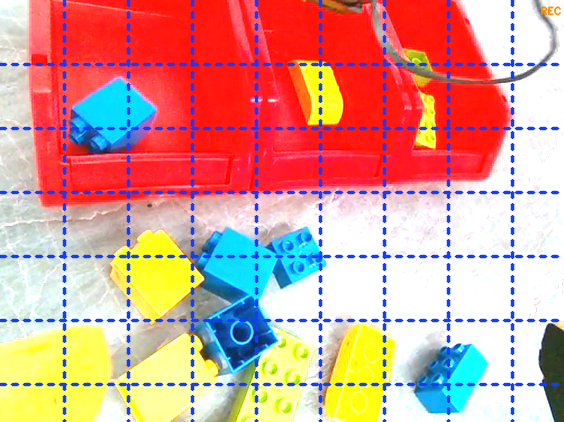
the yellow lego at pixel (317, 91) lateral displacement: Left by 0.5 centimetres.
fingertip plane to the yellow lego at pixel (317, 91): 29.9 centimetres.
